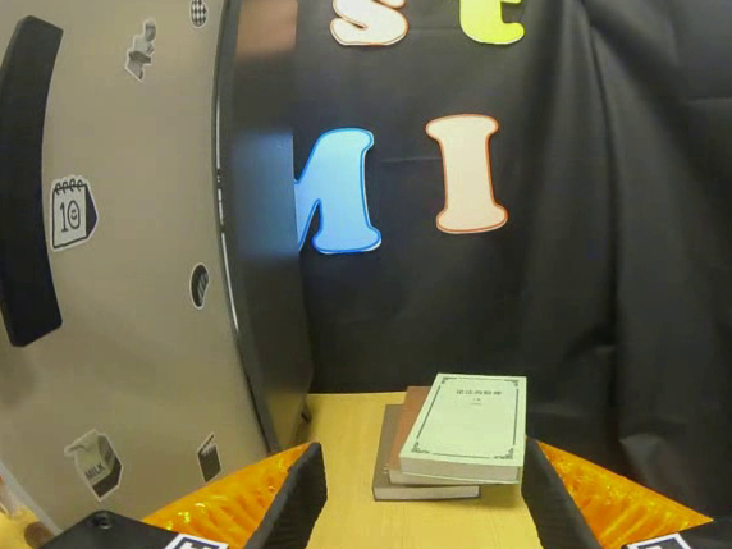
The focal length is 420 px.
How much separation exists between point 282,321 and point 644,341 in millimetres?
641

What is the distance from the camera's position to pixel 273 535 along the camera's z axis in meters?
0.09

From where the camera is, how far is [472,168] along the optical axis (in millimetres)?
749

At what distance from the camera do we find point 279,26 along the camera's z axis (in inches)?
20.18

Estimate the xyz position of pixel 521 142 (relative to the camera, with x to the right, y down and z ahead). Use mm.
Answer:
(303, -303, 736)

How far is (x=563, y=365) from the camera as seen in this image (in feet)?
2.45

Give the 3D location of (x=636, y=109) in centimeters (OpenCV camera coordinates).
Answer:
(51.9, -37.9, 61.4)

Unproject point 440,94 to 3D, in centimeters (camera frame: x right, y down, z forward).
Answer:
(14.1, -41.7, 74.6)

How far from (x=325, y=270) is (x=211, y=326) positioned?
436 mm

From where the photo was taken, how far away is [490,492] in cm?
46.8

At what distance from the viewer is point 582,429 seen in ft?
2.31

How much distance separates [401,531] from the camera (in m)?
0.41

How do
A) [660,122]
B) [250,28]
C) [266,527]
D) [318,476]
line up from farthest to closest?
[660,122]
[250,28]
[318,476]
[266,527]

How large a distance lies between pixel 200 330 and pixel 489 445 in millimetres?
368

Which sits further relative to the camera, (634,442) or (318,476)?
(634,442)

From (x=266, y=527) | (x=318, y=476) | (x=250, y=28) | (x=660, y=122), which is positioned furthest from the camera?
(x=660, y=122)

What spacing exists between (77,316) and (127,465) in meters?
0.11

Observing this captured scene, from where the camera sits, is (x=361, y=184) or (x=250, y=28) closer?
(x=250, y=28)

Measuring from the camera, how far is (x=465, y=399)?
56.7 cm

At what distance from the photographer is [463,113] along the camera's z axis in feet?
2.44

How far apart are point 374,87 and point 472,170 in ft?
0.93

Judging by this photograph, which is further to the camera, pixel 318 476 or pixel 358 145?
pixel 358 145

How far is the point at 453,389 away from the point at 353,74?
71.3 cm
